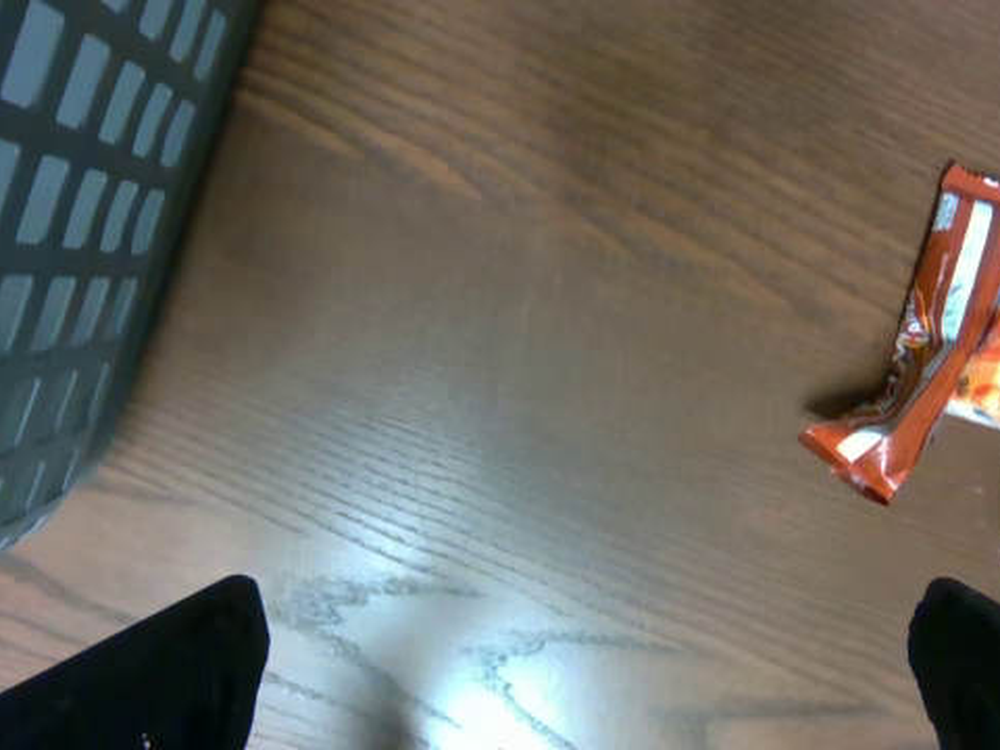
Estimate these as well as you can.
[INFO] tool tip to the packet at (869, 444) (cm): 25
